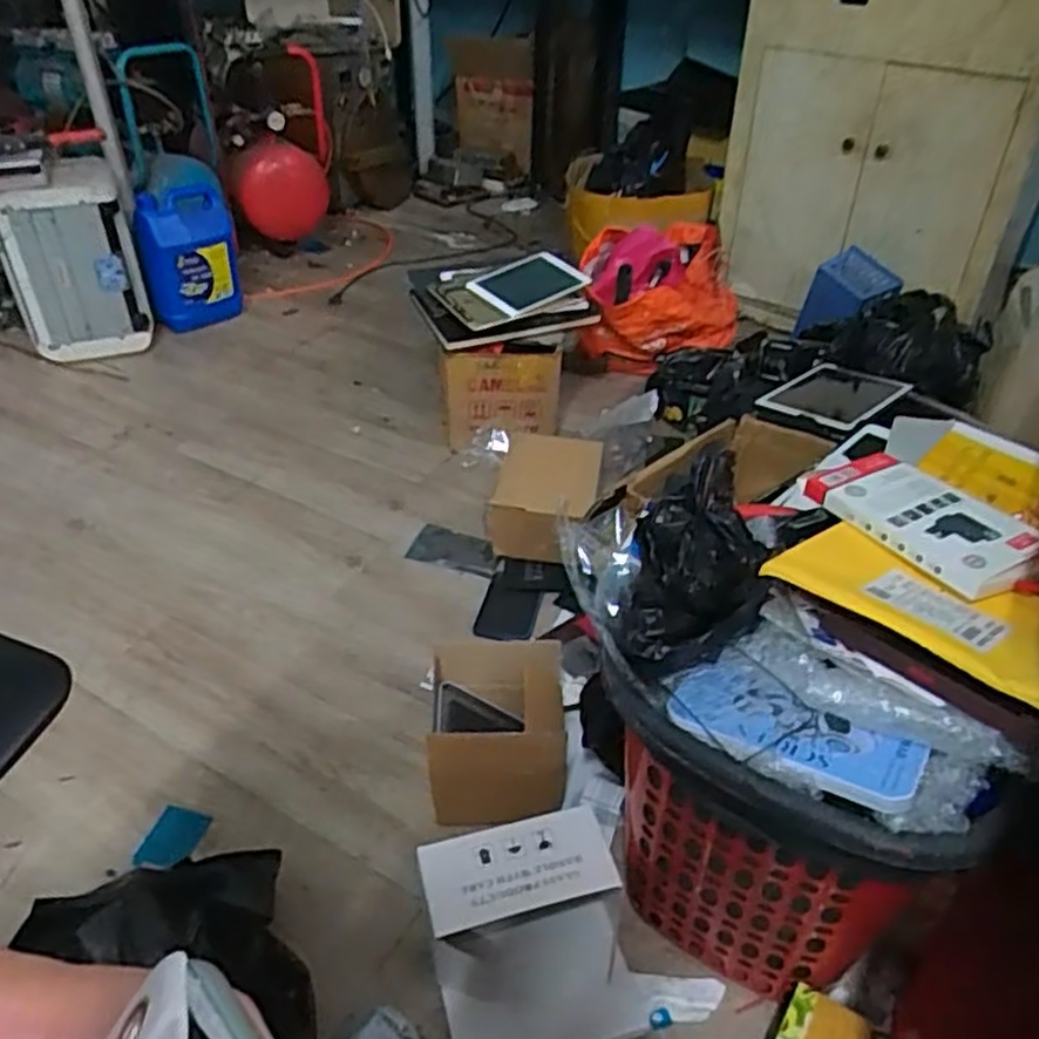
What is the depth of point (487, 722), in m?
0.91
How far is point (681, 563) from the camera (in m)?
0.62
